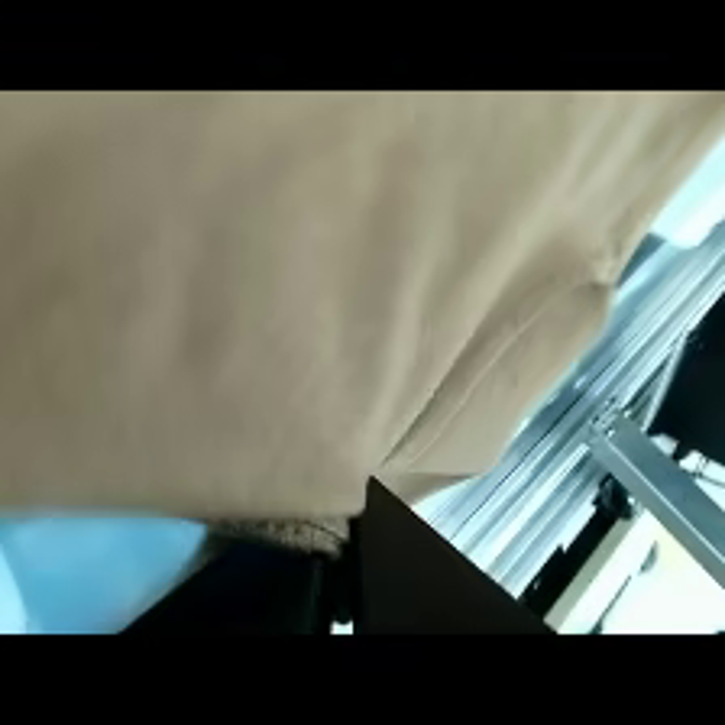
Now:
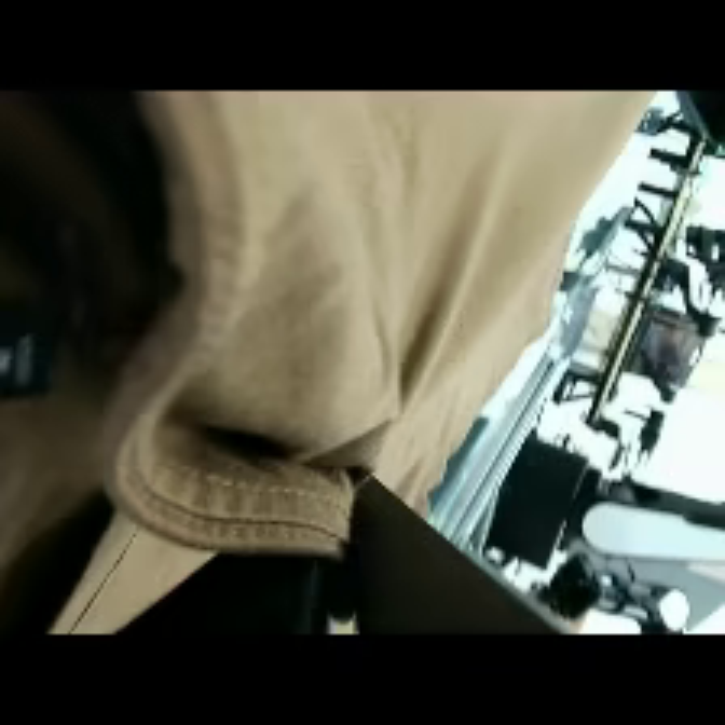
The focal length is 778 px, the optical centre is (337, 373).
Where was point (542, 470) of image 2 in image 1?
out of view
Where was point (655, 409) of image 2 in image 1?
out of view
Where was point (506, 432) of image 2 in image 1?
[706, 265]
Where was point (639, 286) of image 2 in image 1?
out of view
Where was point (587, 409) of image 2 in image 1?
out of view
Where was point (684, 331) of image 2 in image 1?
out of view
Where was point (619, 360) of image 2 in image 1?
out of view
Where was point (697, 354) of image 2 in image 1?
out of view
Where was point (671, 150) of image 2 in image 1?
out of view
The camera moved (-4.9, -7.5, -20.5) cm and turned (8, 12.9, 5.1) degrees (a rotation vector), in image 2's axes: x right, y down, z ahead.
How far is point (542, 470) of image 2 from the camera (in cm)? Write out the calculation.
Same point in image 1: out of view, so can't triangulate
Depth: about 80.1 cm
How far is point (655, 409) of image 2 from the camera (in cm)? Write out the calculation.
Same point in image 1: out of view, so can't triangulate
Depth: about 317.0 cm
